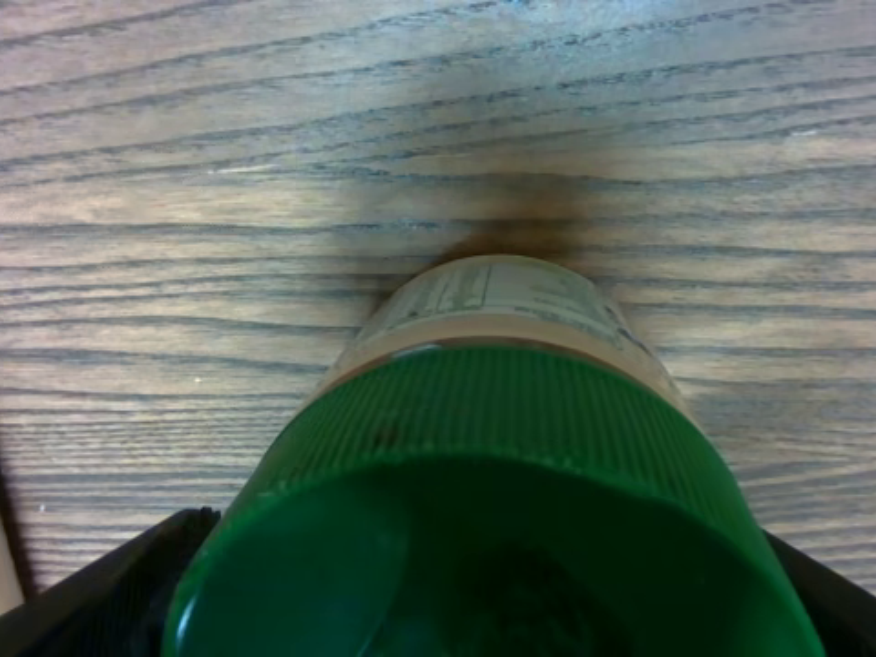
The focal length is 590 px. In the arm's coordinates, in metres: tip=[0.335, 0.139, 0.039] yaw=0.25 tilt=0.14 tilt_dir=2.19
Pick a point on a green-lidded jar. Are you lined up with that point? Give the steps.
Green-lidded jar: pixel (490, 458)
Going straight down, the gripper lands at: (476, 418)
Offset right in the image ≈ 0.004 m
Offset up in the image ≈ 0.033 m (measured in the arm's xy plane; from this camera angle, the point appears below the landing spot)
Image right, in the arm's axes = (cos(yaw), sin(yaw)) = (cos(0.25), sin(0.25)) = (0.969, 0.247)
Image up, in the arm's axes = (-sin(yaw), cos(yaw)) = (-0.247, 0.969)
Move = offset right × image right + offset up × image up = 0.004 × (0.969, 0.247) + 0.033 × (-0.247, 0.969) = (-0.004, 0.033) m
Target = tip + move = (0.335, 0.139) + (-0.004, 0.033) = (0.331, 0.172) m
Distance to move = √((-0.004)² + 0.033²) = 0.033 m
Lined up (within 0.02 m)? 0.033 ≥ 0.02, so no
